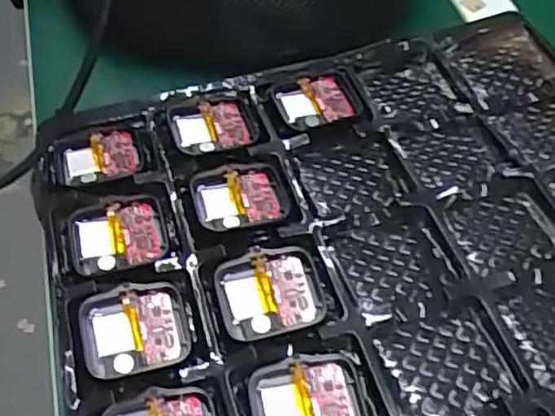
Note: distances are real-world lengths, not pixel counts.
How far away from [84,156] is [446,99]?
0.620ft

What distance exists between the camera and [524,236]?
0.942 feet

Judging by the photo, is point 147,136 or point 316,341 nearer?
point 316,341

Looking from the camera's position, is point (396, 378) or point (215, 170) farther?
point (215, 170)

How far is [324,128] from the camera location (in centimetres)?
31.6

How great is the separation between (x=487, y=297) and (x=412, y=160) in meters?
0.078

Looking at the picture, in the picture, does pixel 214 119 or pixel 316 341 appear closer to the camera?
pixel 316 341

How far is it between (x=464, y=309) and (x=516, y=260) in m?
0.037

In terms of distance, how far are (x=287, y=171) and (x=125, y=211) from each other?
77 millimetres

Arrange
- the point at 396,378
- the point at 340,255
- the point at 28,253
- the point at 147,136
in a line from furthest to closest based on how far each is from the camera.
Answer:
the point at 28,253 → the point at 147,136 → the point at 340,255 → the point at 396,378

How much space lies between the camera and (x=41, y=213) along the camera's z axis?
288mm

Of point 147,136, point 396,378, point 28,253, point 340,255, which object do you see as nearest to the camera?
point 396,378

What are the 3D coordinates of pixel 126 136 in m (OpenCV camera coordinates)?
(-0.075, -0.036, 0.313)

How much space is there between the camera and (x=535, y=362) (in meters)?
0.254

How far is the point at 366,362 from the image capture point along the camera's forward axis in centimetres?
25.1

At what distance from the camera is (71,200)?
0.944ft

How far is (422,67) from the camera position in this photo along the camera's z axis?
0.351 metres

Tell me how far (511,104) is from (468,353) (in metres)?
0.146

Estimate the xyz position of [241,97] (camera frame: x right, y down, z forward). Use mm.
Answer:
(-18, -57, 326)

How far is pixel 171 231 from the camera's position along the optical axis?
286mm

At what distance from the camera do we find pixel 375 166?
12.17 inches

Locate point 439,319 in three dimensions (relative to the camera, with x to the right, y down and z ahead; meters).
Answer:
(0.067, 0.046, 0.264)

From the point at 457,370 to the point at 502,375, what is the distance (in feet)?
0.058
